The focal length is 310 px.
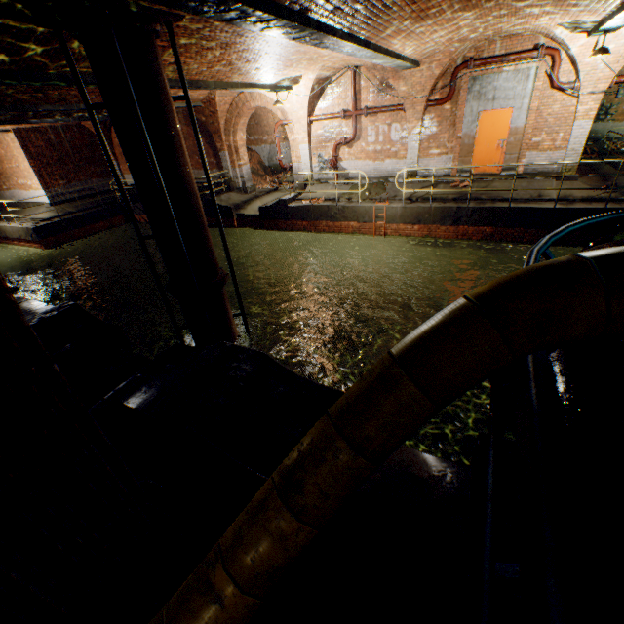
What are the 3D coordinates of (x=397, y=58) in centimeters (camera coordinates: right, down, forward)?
(228, -678, 833)

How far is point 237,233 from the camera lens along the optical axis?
54.3ft

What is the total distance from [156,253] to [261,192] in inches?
333

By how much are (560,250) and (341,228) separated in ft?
25.8

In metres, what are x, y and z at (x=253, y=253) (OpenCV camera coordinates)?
(-3.22, -3.22, 17.03)

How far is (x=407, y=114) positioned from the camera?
12125 mm

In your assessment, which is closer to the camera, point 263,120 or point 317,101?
point 317,101

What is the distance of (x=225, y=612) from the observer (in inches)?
63.8

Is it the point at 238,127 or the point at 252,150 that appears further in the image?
the point at 252,150

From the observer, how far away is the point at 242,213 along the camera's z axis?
1600cm

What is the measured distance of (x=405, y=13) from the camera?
5672mm

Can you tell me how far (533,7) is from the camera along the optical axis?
6781 mm

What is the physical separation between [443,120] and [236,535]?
1439cm

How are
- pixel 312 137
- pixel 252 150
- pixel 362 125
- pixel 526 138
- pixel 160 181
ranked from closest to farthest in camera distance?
pixel 160 181 → pixel 526 138 → pixel 362 125 → pixel 312 137 → pixel 252 150

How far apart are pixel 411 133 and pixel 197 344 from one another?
1153cm

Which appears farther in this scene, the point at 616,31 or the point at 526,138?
the point at 526,138

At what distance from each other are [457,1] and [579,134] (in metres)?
7.58

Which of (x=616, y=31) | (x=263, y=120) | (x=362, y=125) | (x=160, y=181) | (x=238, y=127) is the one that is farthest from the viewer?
(x=263, y=120)

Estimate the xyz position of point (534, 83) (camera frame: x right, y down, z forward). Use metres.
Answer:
(7.29, -7.48, 10.20)

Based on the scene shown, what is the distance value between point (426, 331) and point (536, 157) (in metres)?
13.4

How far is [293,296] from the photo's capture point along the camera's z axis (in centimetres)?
1638

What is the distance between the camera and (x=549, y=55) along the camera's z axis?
9773 millimetres

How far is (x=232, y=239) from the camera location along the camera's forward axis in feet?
55.6
